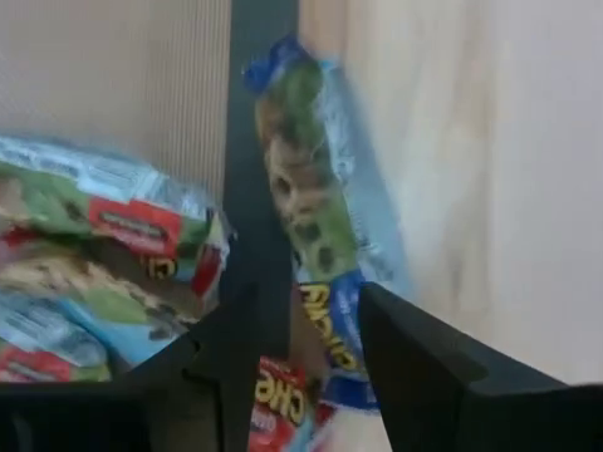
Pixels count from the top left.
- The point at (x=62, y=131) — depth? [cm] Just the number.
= 15.2
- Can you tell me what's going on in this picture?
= A dark two-fingered gripper is held over several shiny, colourful snack wrappers lying on a surface with pale wood, a dark strip and a ribbed beige area.
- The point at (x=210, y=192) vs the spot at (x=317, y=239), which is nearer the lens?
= spot at (x=317, y=239)
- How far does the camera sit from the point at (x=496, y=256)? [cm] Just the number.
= 15.3
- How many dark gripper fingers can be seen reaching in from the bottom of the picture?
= There are two dark gripper fingers.
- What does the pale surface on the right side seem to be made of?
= It looks like it's made of light-coloured wood.
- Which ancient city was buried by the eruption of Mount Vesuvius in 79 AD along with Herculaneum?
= Pompeii was buried by that eruption.
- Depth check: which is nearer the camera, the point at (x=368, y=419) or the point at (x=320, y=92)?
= point at (x=320, y=92)
